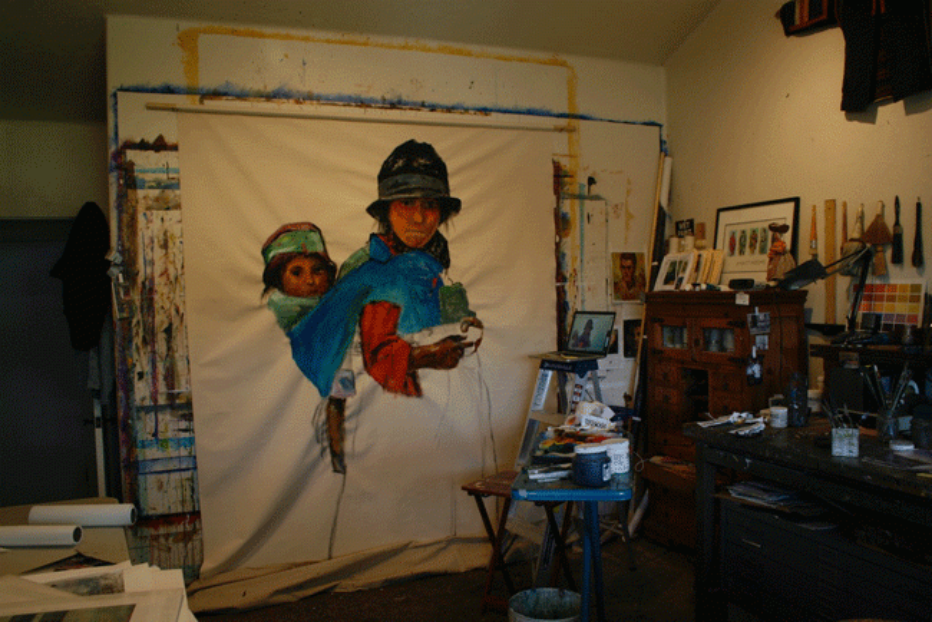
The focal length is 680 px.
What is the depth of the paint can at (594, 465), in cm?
240.0
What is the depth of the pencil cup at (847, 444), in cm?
239.8
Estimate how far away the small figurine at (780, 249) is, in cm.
347.5
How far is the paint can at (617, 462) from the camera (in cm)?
252.5
